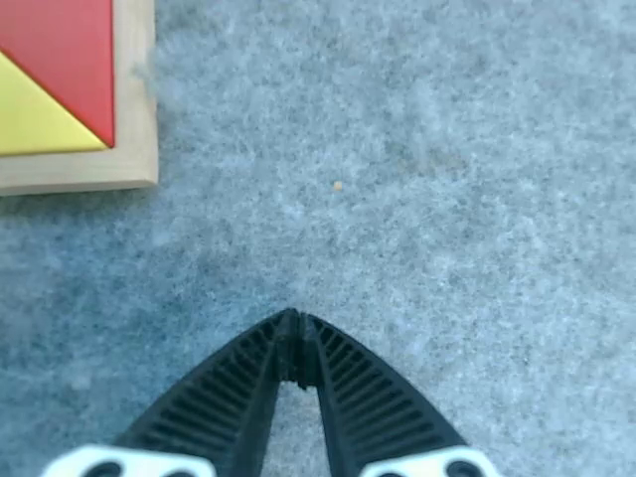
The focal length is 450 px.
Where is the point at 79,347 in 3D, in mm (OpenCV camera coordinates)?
(-72, 31, 129)

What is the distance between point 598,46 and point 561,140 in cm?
3.6

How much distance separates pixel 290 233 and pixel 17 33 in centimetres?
9.8

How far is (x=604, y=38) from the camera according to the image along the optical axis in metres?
0.149

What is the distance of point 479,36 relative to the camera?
0.146 metres

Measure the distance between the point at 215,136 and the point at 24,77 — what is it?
0.055 meters

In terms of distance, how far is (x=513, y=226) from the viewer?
0.460ft

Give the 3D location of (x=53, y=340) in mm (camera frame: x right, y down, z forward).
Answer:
(-80, 29, 129)

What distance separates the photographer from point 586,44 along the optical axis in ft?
0.486

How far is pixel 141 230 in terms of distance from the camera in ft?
0.441

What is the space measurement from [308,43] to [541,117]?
3.08 inches

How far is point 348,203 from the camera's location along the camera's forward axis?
0.454 feet

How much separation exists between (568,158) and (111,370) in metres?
0.153

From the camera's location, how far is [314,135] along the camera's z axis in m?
0.140

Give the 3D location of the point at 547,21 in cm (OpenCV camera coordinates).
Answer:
(7.2, -7.2, 14.8)

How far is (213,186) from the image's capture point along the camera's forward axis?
13.7 centimetres

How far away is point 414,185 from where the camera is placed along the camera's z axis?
0.460 ft

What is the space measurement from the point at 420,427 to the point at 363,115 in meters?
0.094
